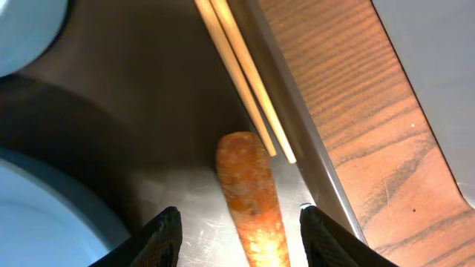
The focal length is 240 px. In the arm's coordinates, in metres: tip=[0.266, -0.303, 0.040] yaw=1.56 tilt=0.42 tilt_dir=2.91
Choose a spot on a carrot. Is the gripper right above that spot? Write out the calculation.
Carrot: pixel (243, 160)
Going straight down, the gripper lands at: (233, 202)
Offset right in the image: about 0.004 m
Offset up in the image: about 0.021 m
Image right, in the arm's axes = (cos(yaw), sin(yaw)) = (cos(1.56), sin(1.56)) = (0.011, 1.000)
Image up, in the arm's axes = (-sin(yaw), cos(yaw)) = (-1.000, 0.011)
Move = offset right * image right + offset up * image up = 0.004 * (0.011, 1.000) + 0.021 * (-1.000, 0.011) = (-0.021, 0.004) m
New position = tip + move = (0.266, -0.303) + (-0.021, 0.004) = (0.245, -0.299) m
Distance to move = sqrt((-0.021)^2 + 0.004^2) = 0.021 m
Lined up (within 0.02 m)? 0.021 >= 0.02, so no
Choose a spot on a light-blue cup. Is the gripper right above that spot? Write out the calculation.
Light-blue cup: pixel (32, 18)
Going straight down, the gripper lands at: (233, 202)
Offset right in the image: about -0.086 m
Offset up in the image: about 0.082 m
Image right, in the arm's axes = (cos(yaw), sin(yaw)) = (cos(1.56), sin(1.56)) = (0.011, 1.000)
Image up, in the arm's axes = (-sin(yaw), cos(yaw)) = (-1.000, 0.011)
Move = offset right * image right + offset up * image up = -0.086 * (0.011, 1.000) + 0.082 * (-1.000, 0.011) = (-0.083, -0.085) m
New position = tip + move = (0.266, -0.303) + (-0.083, -0.085) = (0.183, -0.388) m
Distance to move = sqrt((-0.083)^2 + (-0.085)^2) = 0.119 m
Lined up (within 0.02 m)? 0.119 >= 0.02, so no
